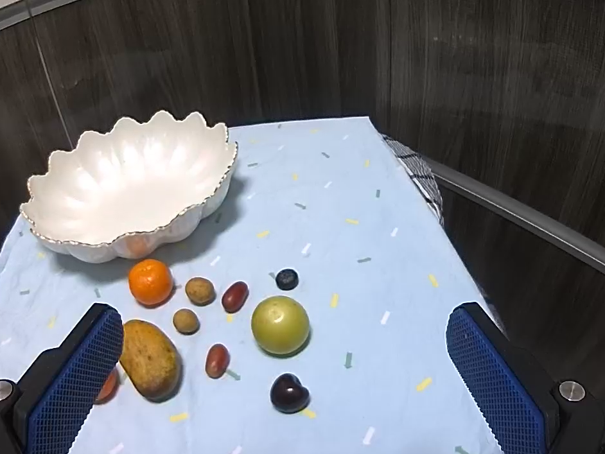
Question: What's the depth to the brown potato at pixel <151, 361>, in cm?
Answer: around 28.0 cm

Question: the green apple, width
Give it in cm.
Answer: around 4.6 cm

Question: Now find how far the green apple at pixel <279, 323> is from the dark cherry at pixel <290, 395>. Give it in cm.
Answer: around 5.8 cm

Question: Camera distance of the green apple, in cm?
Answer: around 29.3 cm

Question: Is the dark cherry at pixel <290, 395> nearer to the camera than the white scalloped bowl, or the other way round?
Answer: the dark cherry

